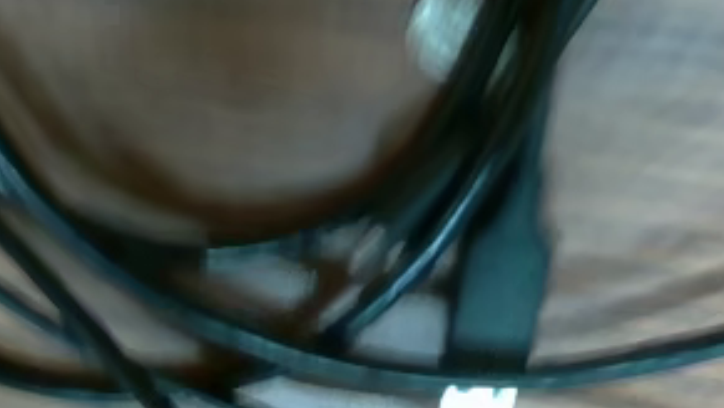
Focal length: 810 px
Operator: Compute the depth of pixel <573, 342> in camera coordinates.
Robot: 14.3 cm from the camera.
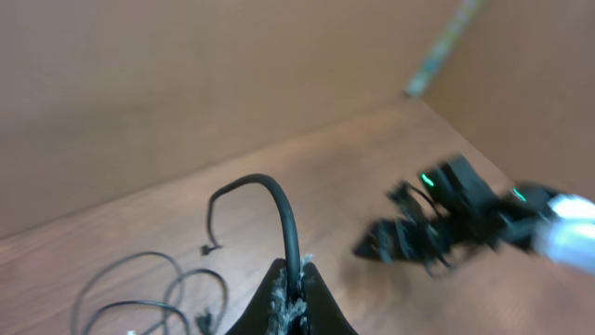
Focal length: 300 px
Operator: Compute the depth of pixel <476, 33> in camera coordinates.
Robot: 79.3 cm from the camera.
